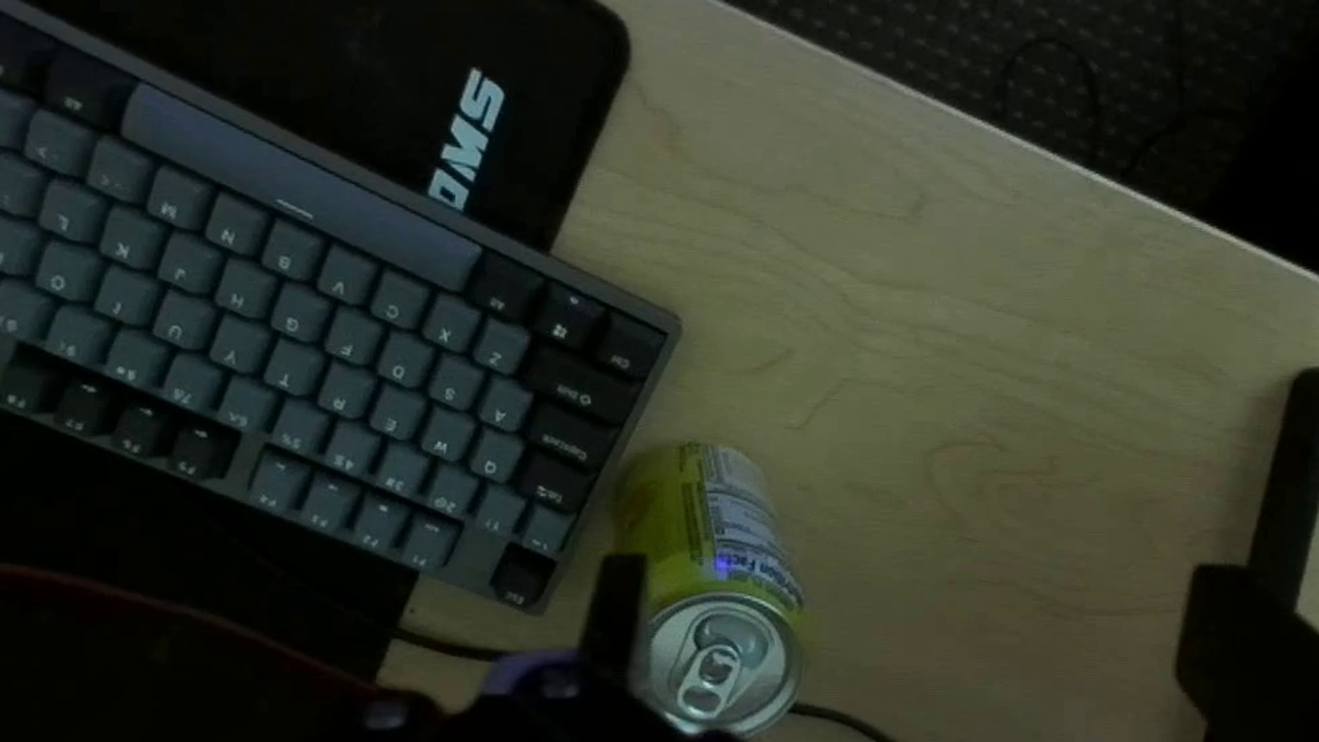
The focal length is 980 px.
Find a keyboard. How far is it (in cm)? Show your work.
Position in the image: (165, 281)
Edge pixels: (138, 462), (293, 135)
Span in pixels = sqrt((293 - 138)^2 + (462 - 135)^2) = 362 px
True span: about 12.9 cm
Depth = focal length * true span / span in pixels = 980 * 12.9 / 362 = 34.9 cm
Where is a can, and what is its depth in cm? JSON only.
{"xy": [715, 671], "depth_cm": 31.1}
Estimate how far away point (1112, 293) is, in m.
0.404
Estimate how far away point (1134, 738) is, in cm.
48.0
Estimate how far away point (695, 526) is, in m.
0.330
